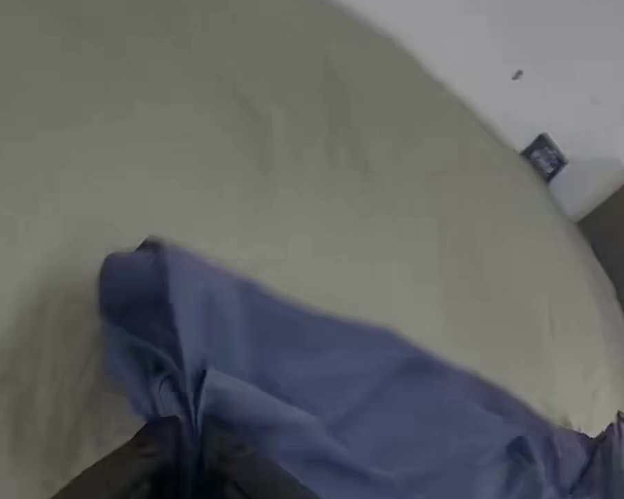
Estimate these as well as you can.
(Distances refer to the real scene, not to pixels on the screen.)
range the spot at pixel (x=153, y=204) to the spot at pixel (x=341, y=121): 26.3 cm
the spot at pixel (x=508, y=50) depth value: 103.8 cm
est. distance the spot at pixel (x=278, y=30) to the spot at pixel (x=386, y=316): 40.7 cm
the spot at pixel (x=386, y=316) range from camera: 27.5 cm
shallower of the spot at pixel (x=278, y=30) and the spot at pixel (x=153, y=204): The spot at pixel (x=153, y=204)
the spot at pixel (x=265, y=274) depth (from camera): 21.7 cm
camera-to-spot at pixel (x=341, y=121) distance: 40.7 cm
